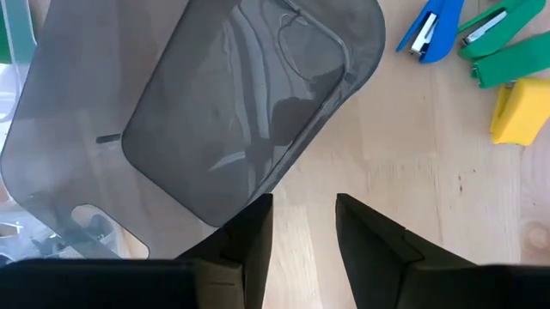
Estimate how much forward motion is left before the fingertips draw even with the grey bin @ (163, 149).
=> Looks like 12.2 cm.
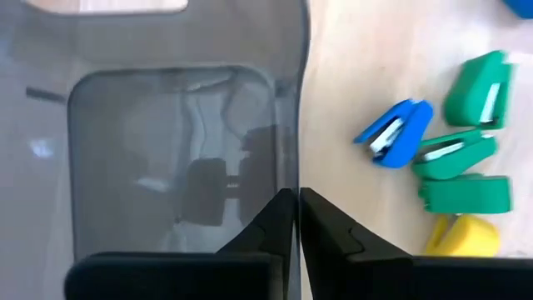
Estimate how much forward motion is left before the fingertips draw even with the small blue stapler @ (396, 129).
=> Looks like 4.0 cm.
